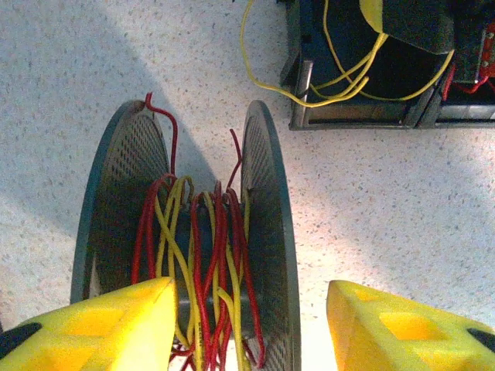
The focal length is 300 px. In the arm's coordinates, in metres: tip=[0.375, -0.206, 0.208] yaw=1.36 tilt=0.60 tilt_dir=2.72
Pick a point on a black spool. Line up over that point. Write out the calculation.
Black spool: pixel (268, 233)
Going straight down, the gripper lands at: (239, 273)
Error right in the picture ~ 0.009 m
Error up in the picture ~ 0.018 m
Picture right, in the arm's axes = (cos(yaw), sin(yaw)) = (cos(1.36), sin(1.36)) = (0.209, 0.978)
Picture up, in the arm's axes = (-sin(yaw), cos(yaw)) = (-0.978, 0.209)
Move = error right * picture right + error up * picture up = 0.009 * (0.209, 0.978) + 0.018 * (-0.978, 0.209) = (-0.016, 0.013) m
Goal = tip + move = (0.375, -0.206) + (-0.016, 0.013) = (0.359, -0.193) m
Distance to move = sqrt((-0.016)**2 + 0.013**2) = 0.021 m
Already lined up (within 0.02 m)? 0.021 >= 0.02, so no
